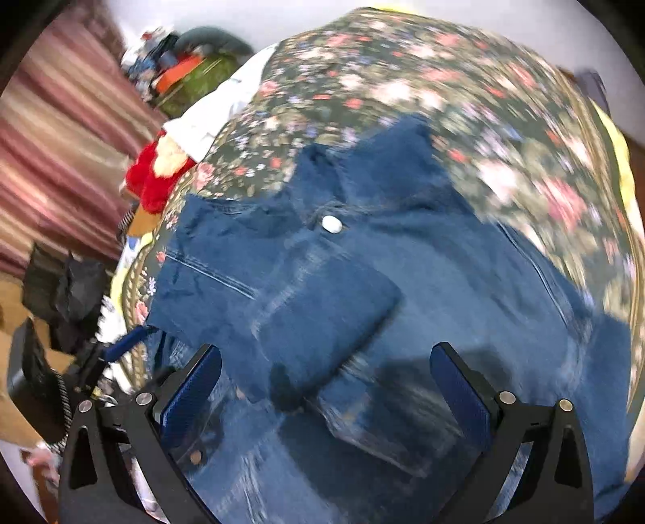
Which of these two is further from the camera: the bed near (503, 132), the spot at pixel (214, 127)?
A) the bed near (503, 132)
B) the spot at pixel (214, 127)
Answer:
B) the spot at pixel (214, 127)
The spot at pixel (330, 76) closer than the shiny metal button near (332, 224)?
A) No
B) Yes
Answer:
A) No
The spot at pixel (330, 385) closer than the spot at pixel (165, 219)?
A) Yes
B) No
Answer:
A) Yes
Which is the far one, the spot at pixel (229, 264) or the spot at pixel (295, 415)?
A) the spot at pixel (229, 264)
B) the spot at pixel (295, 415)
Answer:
A) the spot at pixel (229, 264)
